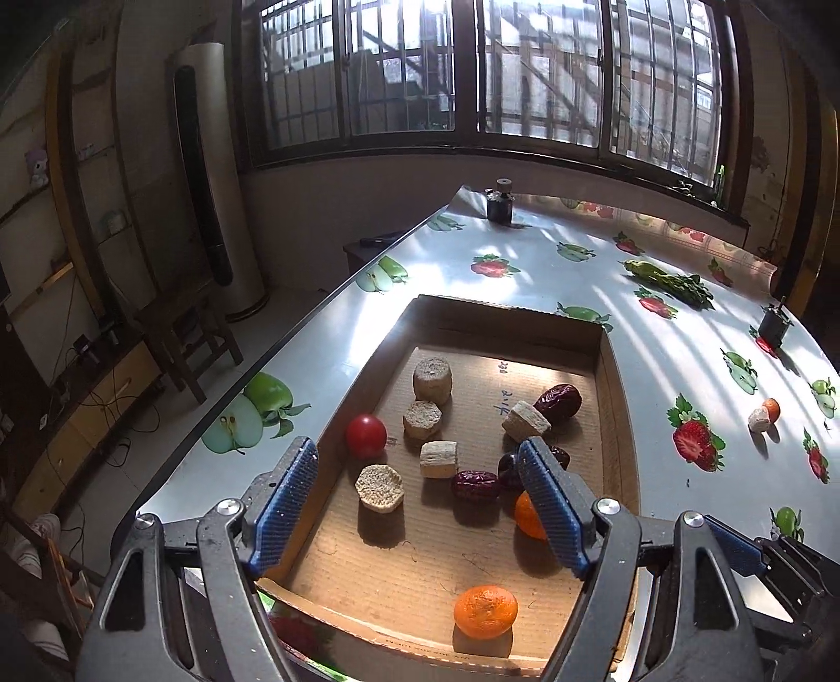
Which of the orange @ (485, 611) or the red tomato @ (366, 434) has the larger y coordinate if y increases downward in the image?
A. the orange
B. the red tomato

A

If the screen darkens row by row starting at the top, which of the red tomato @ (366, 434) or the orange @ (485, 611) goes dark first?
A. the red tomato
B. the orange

A

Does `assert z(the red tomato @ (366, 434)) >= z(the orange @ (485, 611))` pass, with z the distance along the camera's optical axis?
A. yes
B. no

A

